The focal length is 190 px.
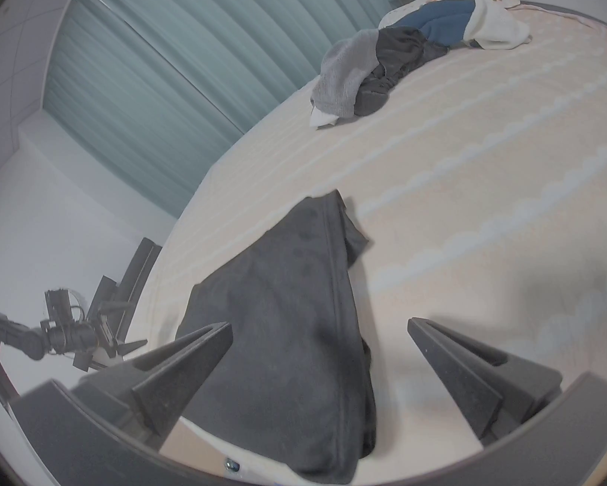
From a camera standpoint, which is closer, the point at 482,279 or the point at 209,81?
the point at 482,279

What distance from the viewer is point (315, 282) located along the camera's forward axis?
0.158m

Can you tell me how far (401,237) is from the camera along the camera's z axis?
0.467ft

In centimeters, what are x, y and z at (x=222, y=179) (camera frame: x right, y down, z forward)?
(-34.7, -26.2, 76.0)

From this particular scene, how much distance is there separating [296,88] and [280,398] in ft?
5.460

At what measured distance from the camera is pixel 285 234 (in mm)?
208

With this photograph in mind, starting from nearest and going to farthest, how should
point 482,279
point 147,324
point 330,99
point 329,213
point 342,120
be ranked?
point 482,279 → point 329,213 → point 330,99 → point 342,120 → point 147,324

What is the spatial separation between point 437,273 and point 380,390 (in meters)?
0.083

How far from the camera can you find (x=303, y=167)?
31.4 cm

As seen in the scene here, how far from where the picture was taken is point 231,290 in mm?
223

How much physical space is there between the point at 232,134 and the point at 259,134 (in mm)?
900

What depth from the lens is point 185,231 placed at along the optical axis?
72.8cm

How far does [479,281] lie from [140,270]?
2.673 meters

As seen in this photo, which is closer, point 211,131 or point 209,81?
point 209,81

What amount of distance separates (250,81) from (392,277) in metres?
1.663

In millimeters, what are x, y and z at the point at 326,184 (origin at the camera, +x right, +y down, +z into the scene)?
(30, -77, 245)

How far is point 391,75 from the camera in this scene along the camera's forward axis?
26.0 cm

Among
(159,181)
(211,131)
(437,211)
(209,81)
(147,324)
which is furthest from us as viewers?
(159,181)

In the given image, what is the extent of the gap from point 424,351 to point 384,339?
4.0 centimetres

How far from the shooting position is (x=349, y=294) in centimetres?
13.6

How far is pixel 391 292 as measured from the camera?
12.7 centimetres

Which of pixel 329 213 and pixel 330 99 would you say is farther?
pixel 330 99

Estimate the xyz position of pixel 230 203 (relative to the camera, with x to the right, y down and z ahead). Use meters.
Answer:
(-0.191, -0.100, 0.480)
